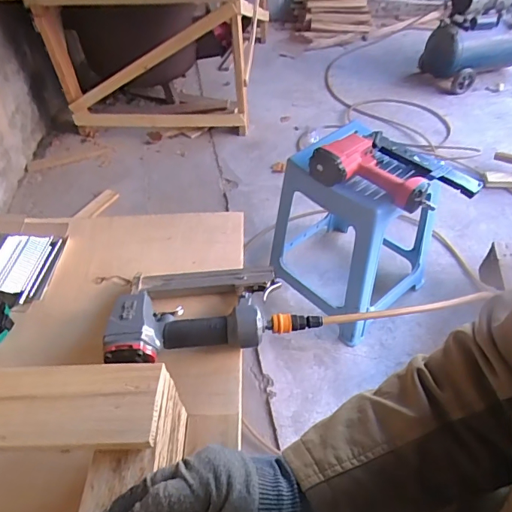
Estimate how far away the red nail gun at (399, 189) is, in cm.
97.0
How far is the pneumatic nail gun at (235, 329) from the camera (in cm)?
58.3
